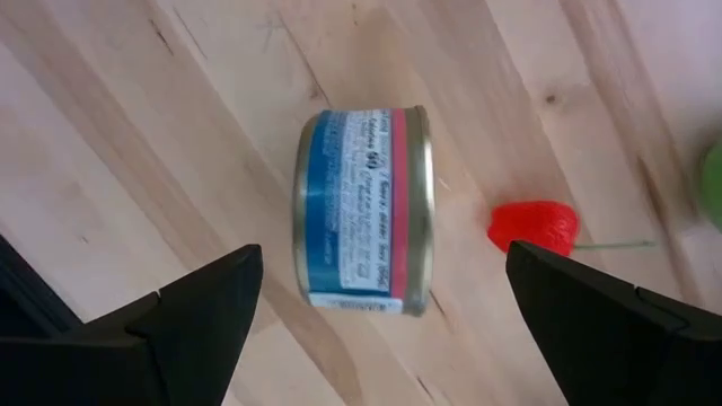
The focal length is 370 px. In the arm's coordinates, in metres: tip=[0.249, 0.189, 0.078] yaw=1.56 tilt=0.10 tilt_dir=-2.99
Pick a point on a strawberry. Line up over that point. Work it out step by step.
Strawberry: at (539, 223)
Spot straight below the gripper: (392, 252)
Offset right in the image ≈ 0.075 m
Offset up in the image ≈ -0.009 m (measured parallel to the ground, though from here the point appears above the landing spot)
Image right, in the arm's axes = (cos(yaw), sin(yaw)) = (cos(1.56), sin(1.56)) = (0.011, 1.000)
Image up, in the arm's axes = (-sin(yaw), cos(yaw)) = (-1.000, 0.011)
Move = offset right × image right + offset up × image up = 0.075 × (0.011, 1.000) + (-0.009) × (-1.000, 0.011) = (0.010, 0.075) m
Goal = tip + move = (0.249, 0.189) + (0.010, 0.075) = (0.259, 0.264) m
Distance to move = √(0.010² + 0.075²) = 0.076 m
Lined up before moving (within 0.02 m)? 0.076 ≥ 0.02, so no
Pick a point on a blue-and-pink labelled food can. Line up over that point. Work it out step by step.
Blue-and-pink labelled food can: at (364, 168)
Spot straight below the gripper: (392, 252)
Offset right in the image ≈ -0.009 m
Offset up in the image ≈ 0.026 m
Image right, in the arm's axes = (cos(yaw), sin(yaw)) = (cos(1.56), sin(1.56)) = (0.011, 1.000)
Image up, in the arm's axes = (-sin(yaw), cos(yaw)) = (-1.000, 0.011)
Move = offset right × image right + offset up × image up = -0.009 × (0.011, 1.000) + 0.026 × (-1.000, 0.011) = (-0.026, -0.009) m
Goal = tip + move = (0.249, 0.189) + (-0.026, -0.009) = (0.223, 0.180) m
Distance to move = √((-0.026)² + (-0.009)²) = 0.028 m
Lined up before moving (within 0.02 m)? 0.028 ≥ 0.02, so no
